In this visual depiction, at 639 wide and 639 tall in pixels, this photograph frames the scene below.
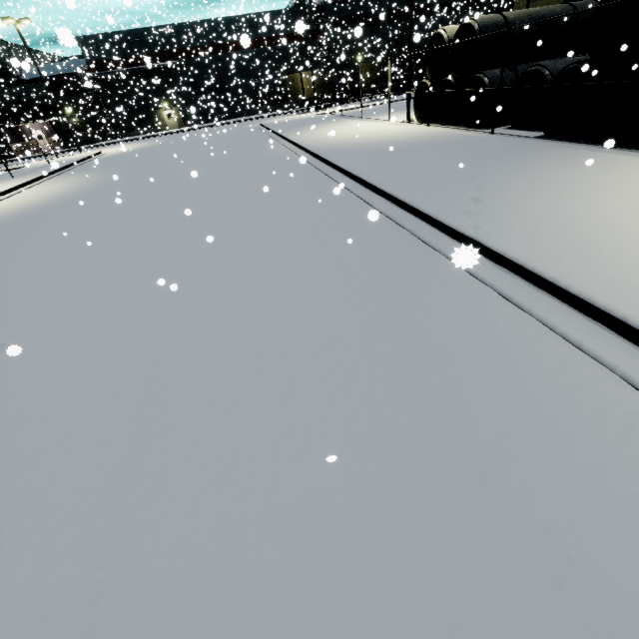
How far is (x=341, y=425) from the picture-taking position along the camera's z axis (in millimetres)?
2854

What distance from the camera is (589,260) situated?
399cm

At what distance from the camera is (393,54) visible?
47.7 meters

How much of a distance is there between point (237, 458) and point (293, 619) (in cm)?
117

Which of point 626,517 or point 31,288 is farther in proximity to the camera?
point 31,288

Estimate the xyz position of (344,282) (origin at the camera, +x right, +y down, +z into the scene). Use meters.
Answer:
(0.39, -0.57, 4.89)

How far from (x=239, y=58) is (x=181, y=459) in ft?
183

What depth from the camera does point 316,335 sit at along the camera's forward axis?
154 inches

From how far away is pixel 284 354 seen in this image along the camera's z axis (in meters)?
3.73

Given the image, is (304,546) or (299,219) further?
(299,219)

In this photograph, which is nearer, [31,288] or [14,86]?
[31,288]

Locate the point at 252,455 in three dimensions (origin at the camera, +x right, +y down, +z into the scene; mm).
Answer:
(-578, 1169, 2740)

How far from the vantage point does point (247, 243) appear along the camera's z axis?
676 cm

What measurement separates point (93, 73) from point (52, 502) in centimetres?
5615

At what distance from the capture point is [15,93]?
1581 inches

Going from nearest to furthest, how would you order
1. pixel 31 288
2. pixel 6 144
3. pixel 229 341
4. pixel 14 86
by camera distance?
pixel 229 341, pixel 31 288, pixel 14 86, pixel 6 144

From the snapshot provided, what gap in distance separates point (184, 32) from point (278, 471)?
5656 cm

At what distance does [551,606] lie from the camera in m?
1.75

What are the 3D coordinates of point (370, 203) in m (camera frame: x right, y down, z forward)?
(1.23, -2.78, 7.62)

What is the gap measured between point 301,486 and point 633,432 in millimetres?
2598

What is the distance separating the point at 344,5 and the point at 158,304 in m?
57.4

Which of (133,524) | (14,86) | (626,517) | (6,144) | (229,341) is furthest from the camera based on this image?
(6,144)

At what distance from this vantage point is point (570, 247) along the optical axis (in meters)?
4.31
